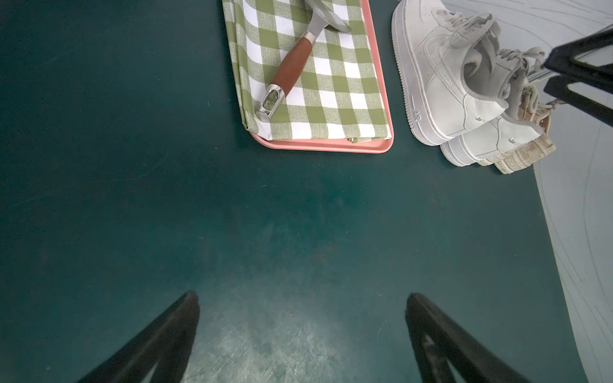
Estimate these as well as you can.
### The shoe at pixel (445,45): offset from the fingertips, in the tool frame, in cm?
Go 20.7 centimeters right, 12.0 centimeters up and 30.4 centimeters forward.

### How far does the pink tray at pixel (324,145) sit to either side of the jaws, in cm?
Around 2.4 centimeters right.

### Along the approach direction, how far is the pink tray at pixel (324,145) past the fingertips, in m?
Roughly 0.197 meters ahead of the tips.

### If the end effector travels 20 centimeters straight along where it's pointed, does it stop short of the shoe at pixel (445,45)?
yes

